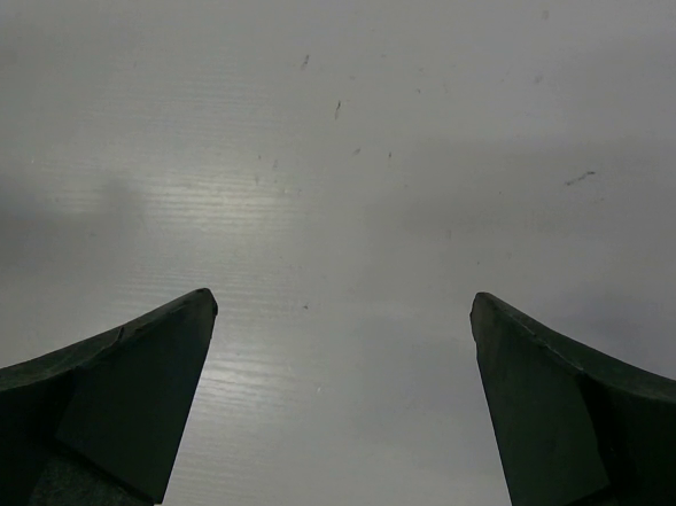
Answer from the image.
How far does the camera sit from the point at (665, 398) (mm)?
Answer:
I'd estimate 62 millimeters.
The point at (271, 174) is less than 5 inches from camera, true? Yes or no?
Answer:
no
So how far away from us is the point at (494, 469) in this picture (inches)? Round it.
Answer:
The camera is 10 inches from the point at (494, 469).
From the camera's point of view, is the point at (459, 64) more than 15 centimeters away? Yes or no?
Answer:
yes
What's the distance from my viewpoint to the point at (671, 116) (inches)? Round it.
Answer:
Roughly 10 inches from the viewpoint.
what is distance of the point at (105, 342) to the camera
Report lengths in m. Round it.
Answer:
It's about 0.10 meters away.
